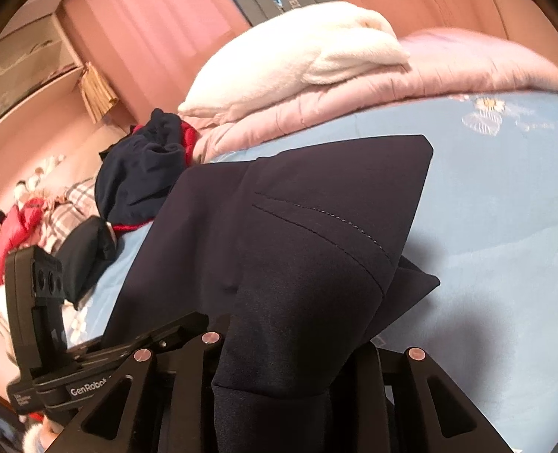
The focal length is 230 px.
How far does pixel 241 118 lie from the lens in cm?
42.7

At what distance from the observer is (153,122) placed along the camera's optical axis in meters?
0.414

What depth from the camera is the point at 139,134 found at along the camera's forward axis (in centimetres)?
40.5

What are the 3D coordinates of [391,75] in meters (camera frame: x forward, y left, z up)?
(0.264, -0.170, 0.232)

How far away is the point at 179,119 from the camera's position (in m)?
0.438

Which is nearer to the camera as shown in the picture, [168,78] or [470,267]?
[470,267]

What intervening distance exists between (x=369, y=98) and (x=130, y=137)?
1.537 feet

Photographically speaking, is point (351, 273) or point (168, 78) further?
point (168, 78)

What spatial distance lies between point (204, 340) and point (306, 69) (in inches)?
14.53

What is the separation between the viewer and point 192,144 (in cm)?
46.2

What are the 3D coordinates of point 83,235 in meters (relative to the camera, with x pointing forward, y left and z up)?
(0.360, 0.416, -0.015)

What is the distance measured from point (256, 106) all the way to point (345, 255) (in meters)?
0.397

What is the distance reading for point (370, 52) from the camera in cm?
24.1

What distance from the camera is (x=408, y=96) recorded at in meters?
0.278

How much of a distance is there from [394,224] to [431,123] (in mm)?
248

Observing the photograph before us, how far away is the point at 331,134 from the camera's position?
299 millimetres

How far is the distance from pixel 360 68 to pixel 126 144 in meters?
0.464

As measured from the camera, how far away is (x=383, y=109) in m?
0.280

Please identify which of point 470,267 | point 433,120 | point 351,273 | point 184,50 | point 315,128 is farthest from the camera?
point 184,50

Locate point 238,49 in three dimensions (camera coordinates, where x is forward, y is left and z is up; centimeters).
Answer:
(34.0, 7.8, 33.8)

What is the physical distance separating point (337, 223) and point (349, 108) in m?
0.327

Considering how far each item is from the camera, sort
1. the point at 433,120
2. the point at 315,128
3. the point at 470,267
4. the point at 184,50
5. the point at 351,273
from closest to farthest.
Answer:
the point at 351,273, the point at 470,267, the point at 433,120, the point at 315,128, the point at 184,50

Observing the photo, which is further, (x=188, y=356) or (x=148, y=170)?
(x=148, y=170)
